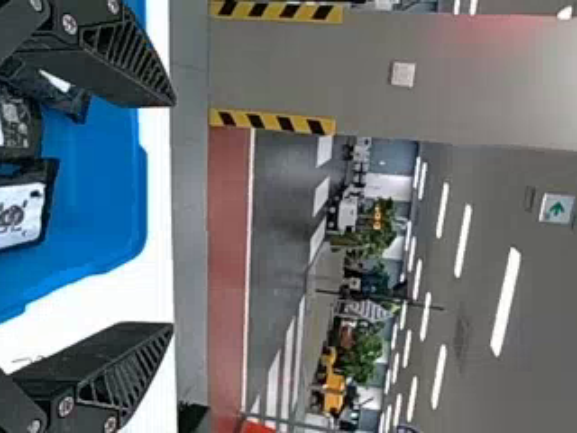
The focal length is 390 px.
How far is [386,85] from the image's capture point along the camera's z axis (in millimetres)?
2181

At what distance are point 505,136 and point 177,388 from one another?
8.059ft

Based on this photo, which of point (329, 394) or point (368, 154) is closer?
point (329, 394)

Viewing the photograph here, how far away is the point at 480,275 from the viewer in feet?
17.765

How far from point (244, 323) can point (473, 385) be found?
3.465 metres

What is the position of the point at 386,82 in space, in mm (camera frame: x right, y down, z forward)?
(560, -764, 2177)

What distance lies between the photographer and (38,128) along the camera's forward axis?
368mm

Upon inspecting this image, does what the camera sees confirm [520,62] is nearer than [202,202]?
Yes

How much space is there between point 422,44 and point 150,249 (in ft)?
6.633

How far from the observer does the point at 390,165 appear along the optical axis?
12015 mm

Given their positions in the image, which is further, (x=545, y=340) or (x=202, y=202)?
(x=545, y=340)

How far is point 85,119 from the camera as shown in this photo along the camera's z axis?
42.5cm

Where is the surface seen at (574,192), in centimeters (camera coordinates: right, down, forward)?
(233.5, -19.9, 300.8)

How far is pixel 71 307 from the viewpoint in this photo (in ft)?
1.547

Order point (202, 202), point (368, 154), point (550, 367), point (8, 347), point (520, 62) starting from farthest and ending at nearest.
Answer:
point (368, 154) → point (550, 367) → point (202, 202) → point (520, 62) → point (8, 347)

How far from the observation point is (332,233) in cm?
957.9

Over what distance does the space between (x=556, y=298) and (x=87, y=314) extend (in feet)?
12.131

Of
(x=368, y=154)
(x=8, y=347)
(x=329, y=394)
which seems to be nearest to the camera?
(x=8, y=347)

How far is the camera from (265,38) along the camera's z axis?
229.3 cm

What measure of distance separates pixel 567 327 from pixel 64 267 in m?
3.615

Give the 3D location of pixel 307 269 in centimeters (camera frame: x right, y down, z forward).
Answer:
(35.6, 97.0, 711.5)

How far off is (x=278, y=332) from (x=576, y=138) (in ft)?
13.644

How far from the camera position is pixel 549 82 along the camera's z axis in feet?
6.485
